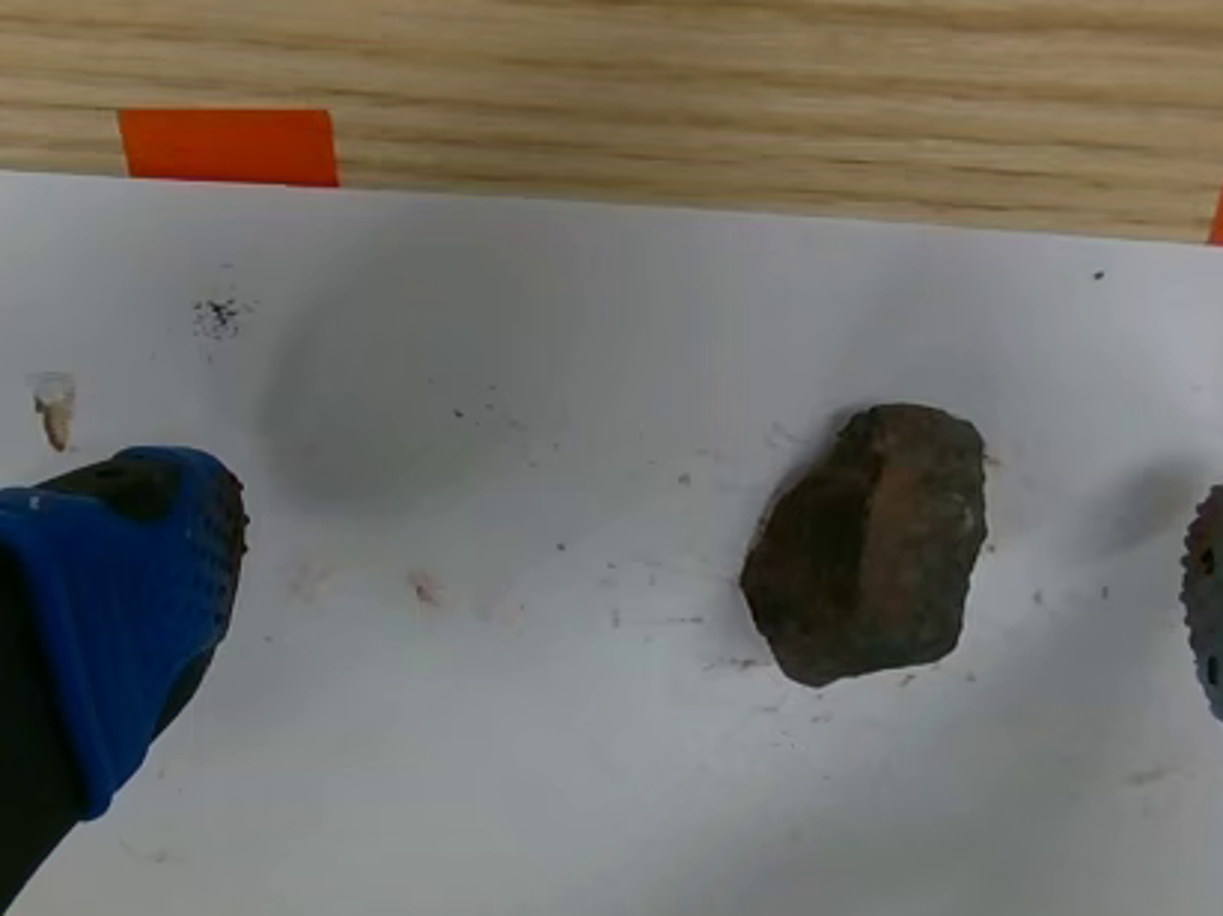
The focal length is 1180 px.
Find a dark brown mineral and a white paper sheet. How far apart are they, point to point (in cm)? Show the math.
Dark brown mineral: pixel (858, 563), depth ~ 10.6 cm
White paper sheet: pixel (501, 881), depth ~ 14.9 cm
Offset in the image plane ~ 5.6 cm
Depth offset = 14.9 - 10.6 = 4.3 cm
Straight-line distance = sqrt(offset in the image plane**2 + depth offset**2) = sqrt(5.6**2 + 4.3**2) = 7.1 cm
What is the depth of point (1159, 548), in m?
0.125
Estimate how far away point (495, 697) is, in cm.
13.6
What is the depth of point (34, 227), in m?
0.112
